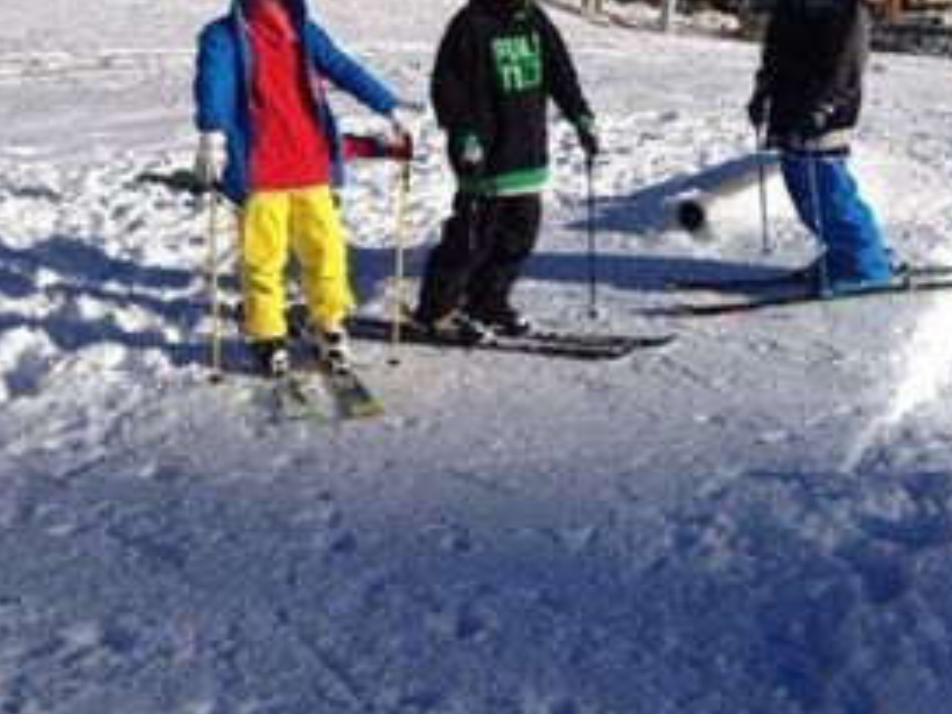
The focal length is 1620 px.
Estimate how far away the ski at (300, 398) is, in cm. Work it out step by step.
Endpoints: (288, 372), (302, 421)
Physical span: about 17.1 cm
Span in pixels = sqrt((302 - 288)^2 + (421 - 372)^2) = 51 px
Distance from the camera = focal length * physical span / span in pixels = 1620 * 17.1 / 51 = 543.2 cm
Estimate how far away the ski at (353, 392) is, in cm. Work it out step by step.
Endpoints: (324, 367), (382, 411)
Physical span: about 24.4 cm
Span in pixels = sqrt((382 - 324)^2 + (411 - 367)^2) = 73 px
Distance from the camera = focal length * physical span / span in pixels = 1620 * 24.4 / 73 = 541.5 cm
